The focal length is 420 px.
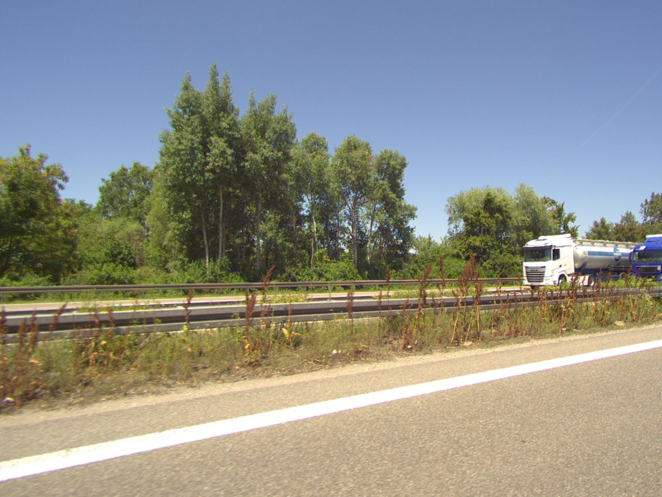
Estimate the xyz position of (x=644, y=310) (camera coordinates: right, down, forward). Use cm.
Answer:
(910, 172, 1167)

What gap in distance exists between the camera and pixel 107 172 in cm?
5960

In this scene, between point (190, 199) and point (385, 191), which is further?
point (385, 191)

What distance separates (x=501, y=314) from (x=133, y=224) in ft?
171

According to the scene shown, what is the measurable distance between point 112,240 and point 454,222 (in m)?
36.2

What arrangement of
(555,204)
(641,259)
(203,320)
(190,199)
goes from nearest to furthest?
(203,320), (190,199), (641,259), (555,204)

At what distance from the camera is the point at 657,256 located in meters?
31.1

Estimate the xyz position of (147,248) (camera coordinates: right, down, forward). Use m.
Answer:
(-21.11, 0.06, 48.81)

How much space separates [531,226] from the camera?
4489 cm

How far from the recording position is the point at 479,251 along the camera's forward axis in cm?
4309

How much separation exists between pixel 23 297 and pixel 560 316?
23463mm

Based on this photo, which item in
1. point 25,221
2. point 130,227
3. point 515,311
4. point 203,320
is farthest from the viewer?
point 130,227

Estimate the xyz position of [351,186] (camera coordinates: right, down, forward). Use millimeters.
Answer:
(1636, -4666, 32314)

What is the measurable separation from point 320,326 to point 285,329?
561 mm

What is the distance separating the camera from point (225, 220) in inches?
1150

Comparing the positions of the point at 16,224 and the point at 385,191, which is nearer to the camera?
the point at 16,224

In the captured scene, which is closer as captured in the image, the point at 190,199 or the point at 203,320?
the point at 203,320

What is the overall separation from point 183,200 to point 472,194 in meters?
29.4

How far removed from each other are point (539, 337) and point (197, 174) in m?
23.8

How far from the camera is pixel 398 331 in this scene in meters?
7.24

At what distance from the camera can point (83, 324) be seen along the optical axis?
528 centimetres

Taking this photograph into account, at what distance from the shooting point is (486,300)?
893cm

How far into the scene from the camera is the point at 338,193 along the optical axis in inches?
1457
